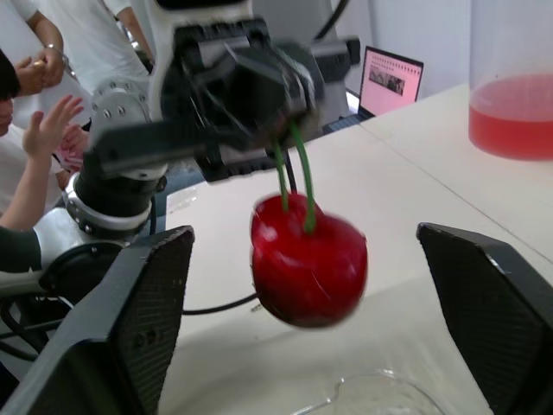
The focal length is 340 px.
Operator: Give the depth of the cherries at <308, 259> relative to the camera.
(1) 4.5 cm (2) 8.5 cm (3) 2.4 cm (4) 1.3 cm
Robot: 2
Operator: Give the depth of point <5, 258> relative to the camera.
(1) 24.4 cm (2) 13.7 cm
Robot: 1
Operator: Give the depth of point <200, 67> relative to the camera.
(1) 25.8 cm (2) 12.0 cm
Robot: 2
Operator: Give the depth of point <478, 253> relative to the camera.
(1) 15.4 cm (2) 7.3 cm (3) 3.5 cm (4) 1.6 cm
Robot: 2
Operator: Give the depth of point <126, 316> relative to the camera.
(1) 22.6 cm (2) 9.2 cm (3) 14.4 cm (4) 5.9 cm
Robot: 4
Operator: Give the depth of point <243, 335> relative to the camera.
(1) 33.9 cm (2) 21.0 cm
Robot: 1
